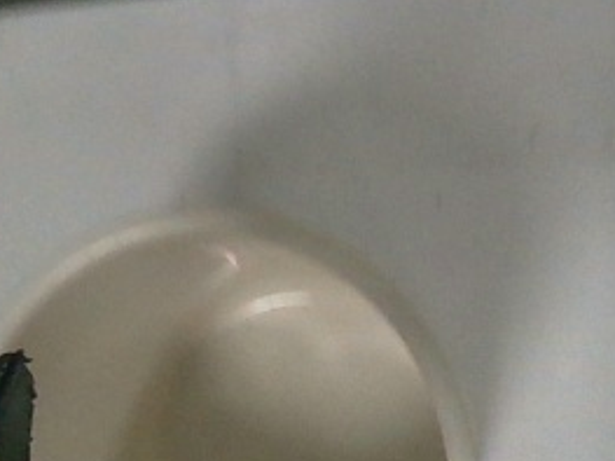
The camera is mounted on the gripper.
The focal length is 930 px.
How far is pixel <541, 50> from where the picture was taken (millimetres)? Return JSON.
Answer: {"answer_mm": 244}
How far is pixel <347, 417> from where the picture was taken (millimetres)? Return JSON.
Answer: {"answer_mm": 235}
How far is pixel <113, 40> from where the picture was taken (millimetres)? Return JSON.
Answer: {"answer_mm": 271}
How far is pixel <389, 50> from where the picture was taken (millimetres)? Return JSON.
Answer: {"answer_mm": 253}
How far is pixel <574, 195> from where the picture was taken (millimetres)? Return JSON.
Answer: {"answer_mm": 238}
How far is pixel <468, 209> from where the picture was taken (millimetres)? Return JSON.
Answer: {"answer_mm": 243}
